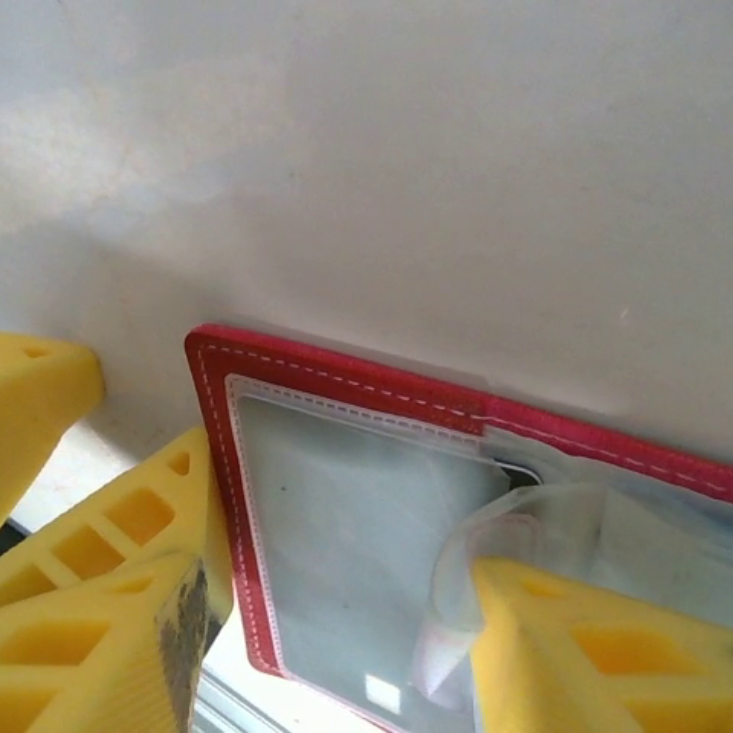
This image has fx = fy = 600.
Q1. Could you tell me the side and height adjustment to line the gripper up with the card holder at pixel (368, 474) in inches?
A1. Right by 0.2 inches, up by 0.4 inches

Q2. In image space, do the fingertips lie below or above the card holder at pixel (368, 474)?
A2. Below

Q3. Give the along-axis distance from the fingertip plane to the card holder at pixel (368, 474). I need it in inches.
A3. Approx. 0.6 inches

